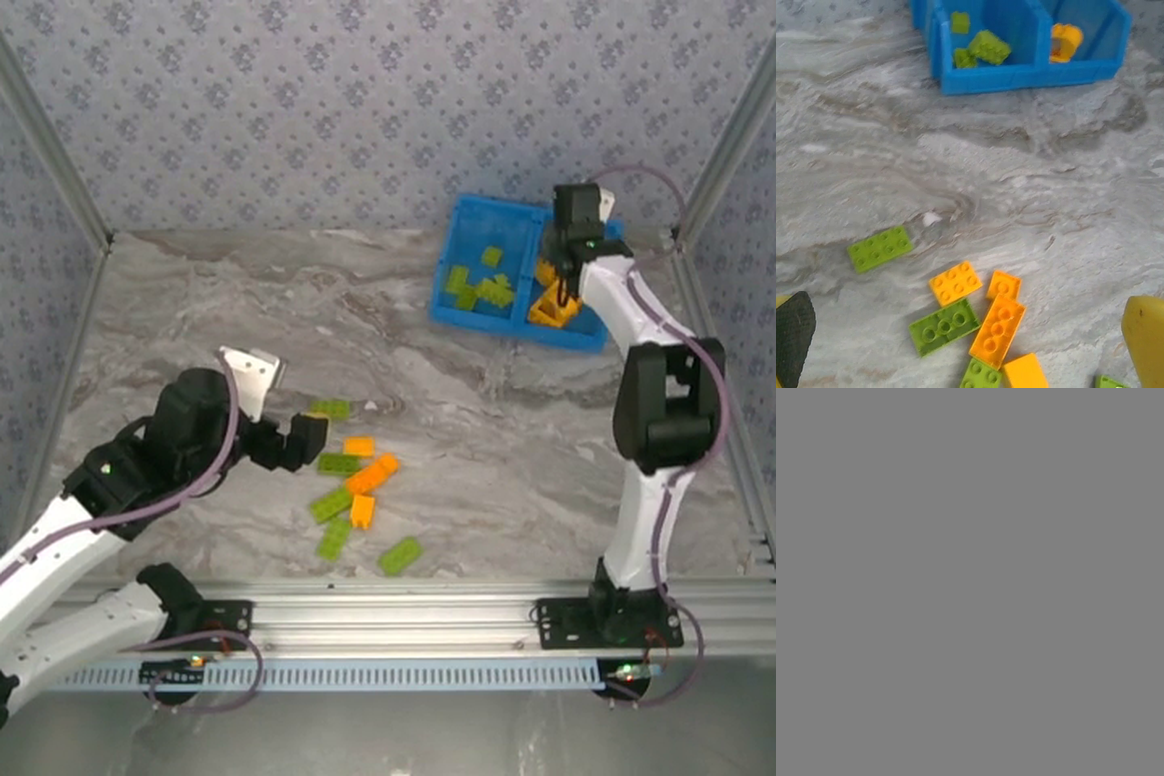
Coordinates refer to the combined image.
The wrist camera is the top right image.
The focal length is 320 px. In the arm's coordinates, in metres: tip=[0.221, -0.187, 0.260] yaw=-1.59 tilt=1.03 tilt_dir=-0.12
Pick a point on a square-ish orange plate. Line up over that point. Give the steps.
Square-ish orange plate: pixel (954, 281)
Going straight down, the gripper lands at: (924, 372)
Offset right in the image ≈ 0.025 m
Offset up in the image ≈ 0.083 m
Image right, in the arm's axes = (cos(yaw), sin(yaw)) = (cos(-1.59), sin(-1.59)) = (-0.019, -1.000)
Image up, in the arm's axes = (-sin(yaw), cos(yaw)) = (1.000, -0.019)
Move = offset right * image right + offset up * image up = 0.025 * (-0.019, -1.000) + 0.083 * (1.000, -0.019) = (0.083, -0.027) m
Goal = tip + move = (0.221, -0.187) + (0.083, -0.027) = (0.304, -0.214) m
Distance to move = sqrt(0.083^2 + (-0.027)^2) = 0.087 m
Lined up already (within 0.02 m)? 0.087 >= 0.02, so no
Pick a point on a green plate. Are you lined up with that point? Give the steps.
Green plate: pixel (881, 248)
Going straight down, the gripper lands at: (924, 372)
Offset right in the image ≈ -0.054 m
Offset up in the image ≈ 0.117 m
Image right, in the arm's axes = (cos(yaw), sin(yaw)) = (cos(-1.59), sin(-1.59)) = (-0.019, -1.000)
Image up, in the arm's axes = (-sin(yaw), cos(yaw)) = (1.000, -0.019)
Move = offset right * image right + offset up * image up = -0.054 * (-0.019, -1.000) + 0.117 * (1.000, -0.019) = (0.118, 0.052) m
Goal = tip + move = (0.221, -0.187) + (0.118, 0.052) = (0.339, -0.135) m
Distance to move = sqrt(0.118^2 + 0.052^2) = 0.129 m
Lined up (within 0.02 m)? 0.129 >= 0.02, so no
